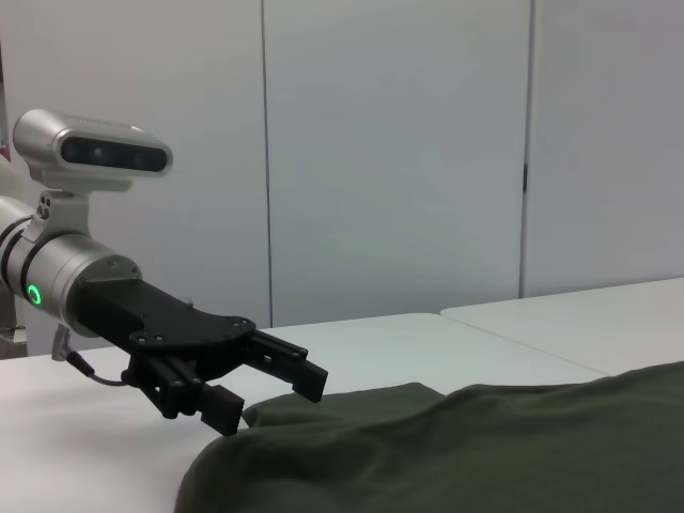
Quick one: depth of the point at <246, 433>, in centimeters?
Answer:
Roughly 45.4 cm.
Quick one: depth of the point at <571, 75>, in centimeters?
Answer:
Roughly 102.2 cm.
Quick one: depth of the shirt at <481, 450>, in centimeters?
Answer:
Roughly 45.0 cm.
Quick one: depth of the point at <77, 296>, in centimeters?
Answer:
Roughly 44.2 cm.
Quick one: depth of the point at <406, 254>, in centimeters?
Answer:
Roughly 104.2 cm.
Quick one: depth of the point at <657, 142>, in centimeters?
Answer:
Roughly 110.4 cm.
